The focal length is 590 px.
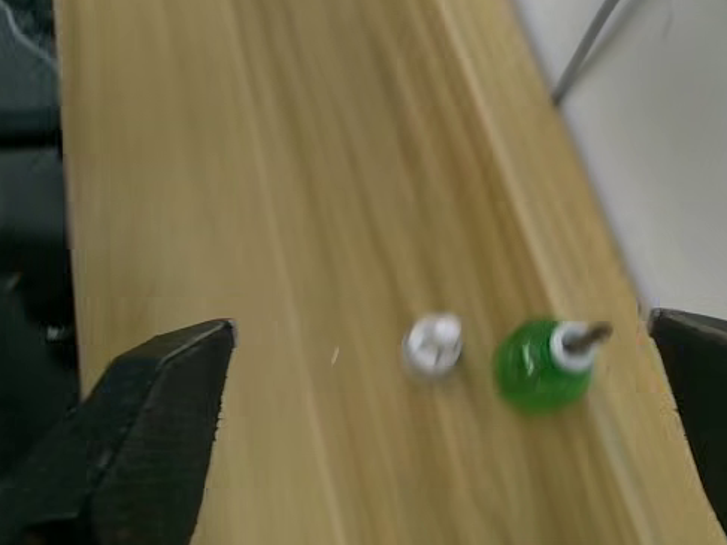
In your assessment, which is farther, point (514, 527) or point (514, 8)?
point (514, 8)

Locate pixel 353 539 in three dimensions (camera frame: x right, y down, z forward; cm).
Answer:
(-0.5, 12.6, 27.4)

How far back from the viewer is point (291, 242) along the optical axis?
1.053 feet

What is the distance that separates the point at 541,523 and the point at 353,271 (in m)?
0.162

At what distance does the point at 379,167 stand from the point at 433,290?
0.268 ft

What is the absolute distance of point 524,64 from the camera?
0.403m

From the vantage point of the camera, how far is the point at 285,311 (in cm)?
30.7

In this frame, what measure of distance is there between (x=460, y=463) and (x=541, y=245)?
0.140m

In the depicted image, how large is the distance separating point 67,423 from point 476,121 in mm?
345

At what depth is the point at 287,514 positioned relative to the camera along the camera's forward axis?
274 mm

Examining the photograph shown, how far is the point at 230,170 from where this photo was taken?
328mm

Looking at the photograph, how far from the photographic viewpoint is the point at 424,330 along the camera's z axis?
12.14 inches

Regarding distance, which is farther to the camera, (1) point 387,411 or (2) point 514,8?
(2) point 514,8

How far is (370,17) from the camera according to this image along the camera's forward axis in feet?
1.273

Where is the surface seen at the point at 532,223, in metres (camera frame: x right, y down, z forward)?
(0.104, -0.030, 0.355)

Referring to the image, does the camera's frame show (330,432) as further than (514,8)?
No

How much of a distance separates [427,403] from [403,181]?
0.132 m

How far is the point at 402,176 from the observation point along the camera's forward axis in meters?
0.350

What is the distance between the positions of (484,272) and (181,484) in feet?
0.904

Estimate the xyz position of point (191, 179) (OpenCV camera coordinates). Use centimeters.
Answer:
(-9.3, -5.0, 32.0)

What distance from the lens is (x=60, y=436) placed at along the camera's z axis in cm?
6.7
